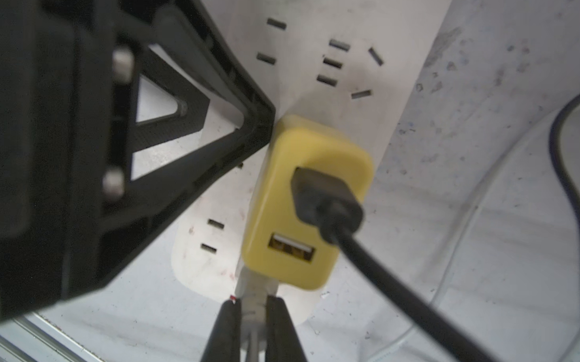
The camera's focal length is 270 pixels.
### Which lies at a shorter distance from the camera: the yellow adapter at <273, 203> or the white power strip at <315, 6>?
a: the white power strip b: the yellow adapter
b

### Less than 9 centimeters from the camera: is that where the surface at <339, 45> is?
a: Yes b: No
b

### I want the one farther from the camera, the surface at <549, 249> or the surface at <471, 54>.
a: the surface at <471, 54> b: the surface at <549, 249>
b

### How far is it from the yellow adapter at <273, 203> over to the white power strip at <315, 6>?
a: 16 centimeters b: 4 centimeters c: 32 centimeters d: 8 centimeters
d

